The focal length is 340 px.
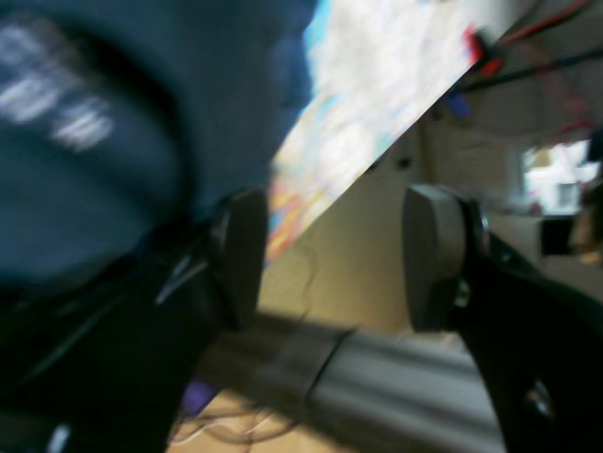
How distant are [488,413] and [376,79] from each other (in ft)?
0.936

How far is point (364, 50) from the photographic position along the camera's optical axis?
304 millimetres

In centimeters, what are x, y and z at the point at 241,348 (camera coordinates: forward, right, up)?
(28.8, -4.8, -10.1)

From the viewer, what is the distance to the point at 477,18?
0.550m

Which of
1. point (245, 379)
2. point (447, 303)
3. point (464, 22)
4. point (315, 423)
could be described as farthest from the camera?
point (464, 22)

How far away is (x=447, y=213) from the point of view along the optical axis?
8.6cm

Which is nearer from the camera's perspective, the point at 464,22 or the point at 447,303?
the point at 447,303

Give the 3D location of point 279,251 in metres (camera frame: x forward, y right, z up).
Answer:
(0.226, -0.013, -0.017)

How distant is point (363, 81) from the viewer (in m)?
0.304

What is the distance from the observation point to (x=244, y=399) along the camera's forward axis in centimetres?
29.1

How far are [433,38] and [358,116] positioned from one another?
0.751 feet

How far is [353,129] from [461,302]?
0.227 metres

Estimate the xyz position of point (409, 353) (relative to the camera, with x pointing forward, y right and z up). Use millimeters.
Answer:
(216, 71, -83)

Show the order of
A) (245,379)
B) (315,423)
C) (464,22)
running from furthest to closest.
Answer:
(464,22)
(245,379)
(315,423)

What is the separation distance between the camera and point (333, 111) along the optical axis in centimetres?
27.1

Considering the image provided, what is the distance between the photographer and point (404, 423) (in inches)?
7.26

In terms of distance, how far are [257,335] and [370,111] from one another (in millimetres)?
221

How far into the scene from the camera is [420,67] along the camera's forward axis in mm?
394

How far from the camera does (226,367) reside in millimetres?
293

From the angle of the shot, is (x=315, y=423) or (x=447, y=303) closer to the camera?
(x=447, y=303)

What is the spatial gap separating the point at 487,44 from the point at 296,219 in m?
0.538

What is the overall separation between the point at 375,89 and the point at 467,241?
273 mm
